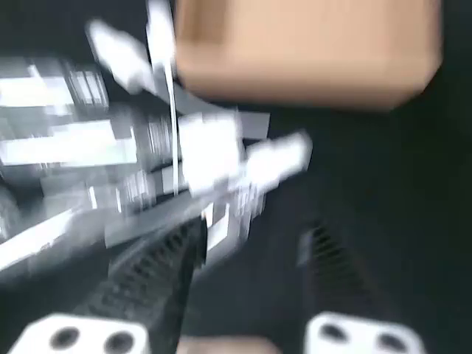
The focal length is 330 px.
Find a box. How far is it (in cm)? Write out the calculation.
Pixel: (303, 48)
Edges: (175, 55), (441, 55)
Size in the image = 441 - 175 = 266 px
Real size ≈ 18.2 cm
Distance = focal length * real size / size in the image = 330 * 18.2 / 266 = 22.6 cm
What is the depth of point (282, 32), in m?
0.23
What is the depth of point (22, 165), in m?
0.25
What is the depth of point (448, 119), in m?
0.23
